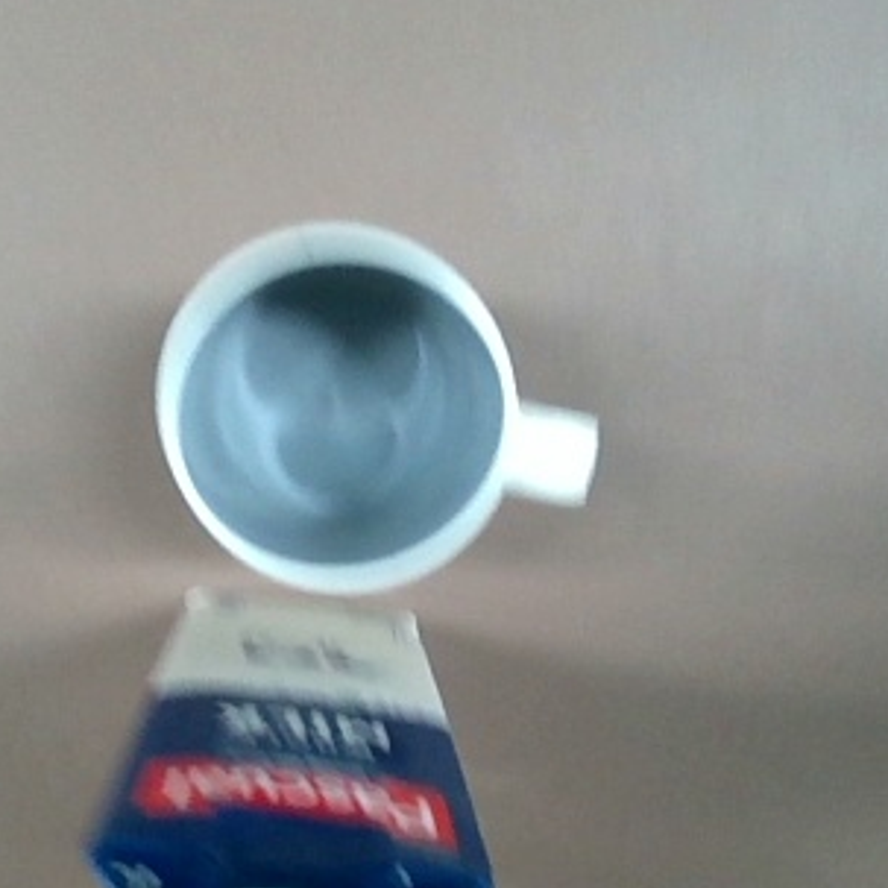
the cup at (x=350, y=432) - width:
8.3 cm
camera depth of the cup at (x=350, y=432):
36.0 cm
